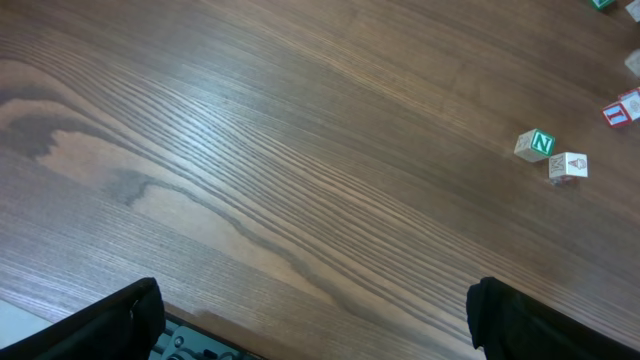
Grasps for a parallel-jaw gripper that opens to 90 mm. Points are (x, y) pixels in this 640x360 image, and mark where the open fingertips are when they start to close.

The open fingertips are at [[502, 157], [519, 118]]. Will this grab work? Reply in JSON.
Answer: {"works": false, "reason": "slips"}

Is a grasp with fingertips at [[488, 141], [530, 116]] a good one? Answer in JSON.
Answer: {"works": false, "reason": "misses"}

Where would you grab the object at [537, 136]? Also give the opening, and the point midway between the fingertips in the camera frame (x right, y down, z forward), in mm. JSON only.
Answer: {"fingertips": [[517, 169], [538, 125]], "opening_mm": 73, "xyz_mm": [278, -45, 432]}

